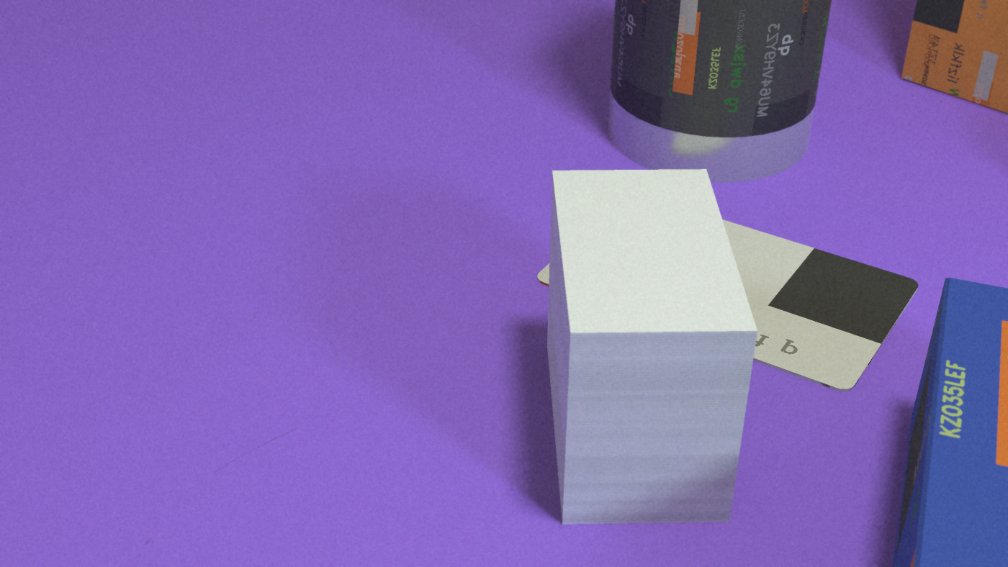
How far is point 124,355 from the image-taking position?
0.30 meters

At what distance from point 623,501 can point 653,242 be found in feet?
0.17

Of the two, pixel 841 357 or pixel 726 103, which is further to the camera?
pixel 726 103

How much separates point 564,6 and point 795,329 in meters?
0.21

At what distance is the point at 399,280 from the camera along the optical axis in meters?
0.33

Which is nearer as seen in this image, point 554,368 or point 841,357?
point 554,368

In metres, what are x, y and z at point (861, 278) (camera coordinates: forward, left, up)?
(0.331, -0.094, 0.001)

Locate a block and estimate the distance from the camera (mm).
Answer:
[645,347], 233 mm

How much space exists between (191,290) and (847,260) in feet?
0.57

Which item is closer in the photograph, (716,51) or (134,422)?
(134,422)

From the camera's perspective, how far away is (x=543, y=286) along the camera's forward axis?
0.33 m

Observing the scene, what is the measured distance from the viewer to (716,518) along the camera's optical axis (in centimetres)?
25.8

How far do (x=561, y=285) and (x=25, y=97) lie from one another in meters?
0.24

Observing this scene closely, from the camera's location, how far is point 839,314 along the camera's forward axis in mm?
317

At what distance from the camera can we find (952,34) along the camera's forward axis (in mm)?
411

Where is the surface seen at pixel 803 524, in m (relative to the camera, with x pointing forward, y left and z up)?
(0.258, -0.061, -0.049)

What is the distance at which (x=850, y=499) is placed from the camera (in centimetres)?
26.4

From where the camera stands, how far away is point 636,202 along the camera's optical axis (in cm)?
26.9
